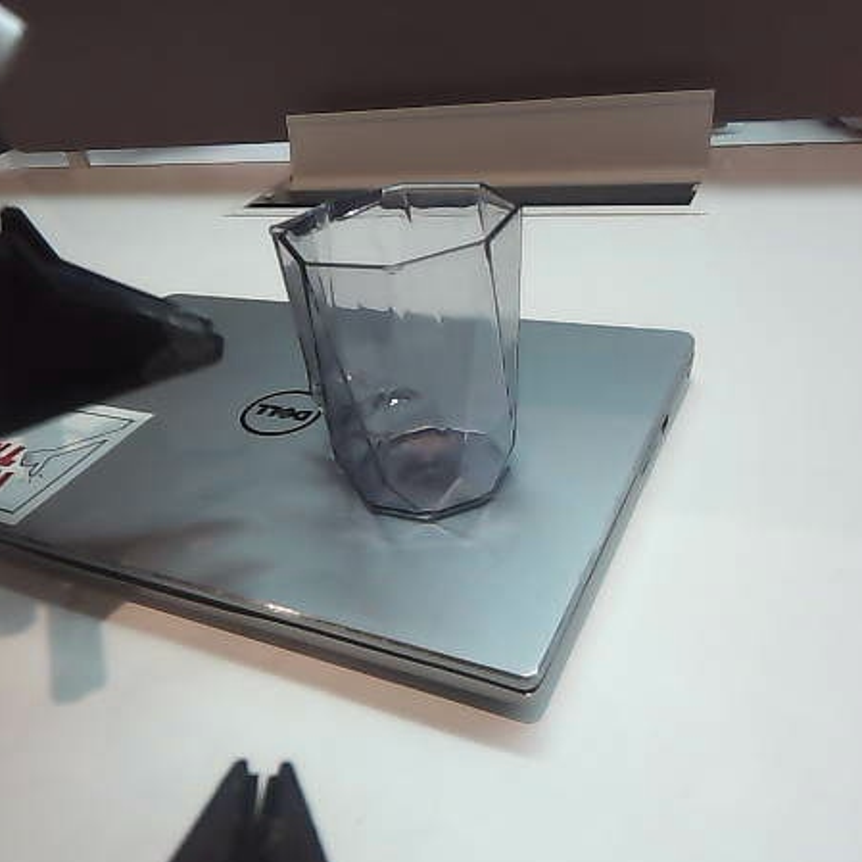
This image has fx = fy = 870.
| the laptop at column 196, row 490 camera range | 14.3 in |
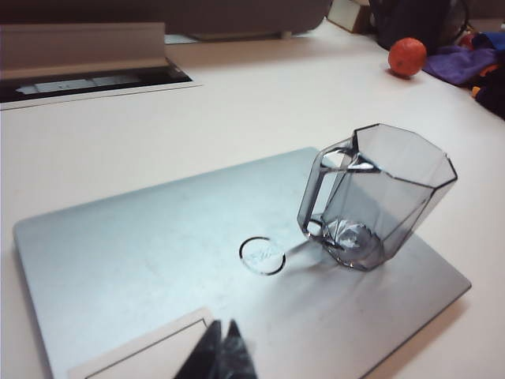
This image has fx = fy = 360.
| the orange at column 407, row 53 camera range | 29.2 in |
